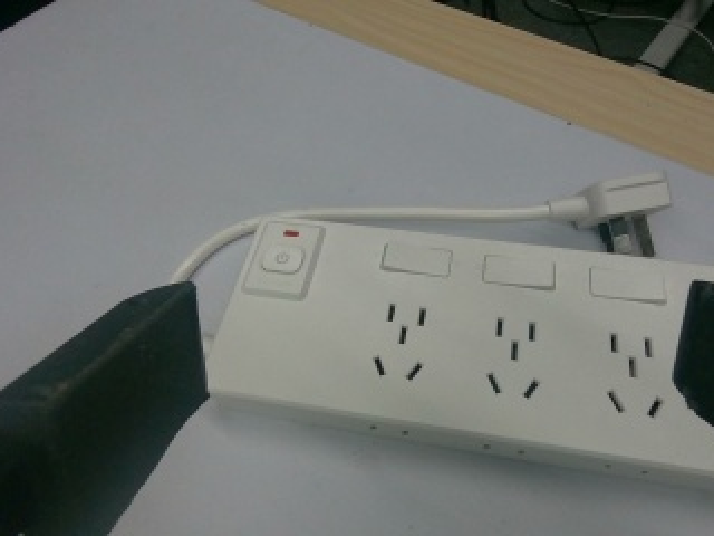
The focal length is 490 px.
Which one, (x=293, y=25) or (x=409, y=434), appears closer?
(x=409, y=434)

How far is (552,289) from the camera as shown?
0.638ft

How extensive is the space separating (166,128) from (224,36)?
95mm

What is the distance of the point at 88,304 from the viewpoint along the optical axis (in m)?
0.249

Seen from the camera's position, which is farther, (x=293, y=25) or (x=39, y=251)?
(x=293, y=25)

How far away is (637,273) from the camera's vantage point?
193mm

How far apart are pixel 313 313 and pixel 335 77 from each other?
0.613ft

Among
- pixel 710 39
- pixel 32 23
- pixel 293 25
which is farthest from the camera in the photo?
pixel 710 39

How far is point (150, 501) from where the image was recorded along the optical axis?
19.7 cm

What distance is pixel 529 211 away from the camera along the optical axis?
0.221 m

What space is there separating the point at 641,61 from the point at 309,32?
121.0cm

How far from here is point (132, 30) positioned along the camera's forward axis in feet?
1.228

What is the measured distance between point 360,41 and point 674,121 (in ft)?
0.744

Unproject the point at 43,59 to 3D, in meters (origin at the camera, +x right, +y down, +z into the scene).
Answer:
(-0.226, -0.151, 0.366)

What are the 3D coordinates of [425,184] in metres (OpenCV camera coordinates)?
(0.038, -0.046, 0.264)

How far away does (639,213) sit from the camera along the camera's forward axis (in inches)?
8.34

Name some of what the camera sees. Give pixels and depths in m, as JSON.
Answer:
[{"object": "power strip", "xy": [478, 358], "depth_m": 0.184}]

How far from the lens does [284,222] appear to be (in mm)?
230
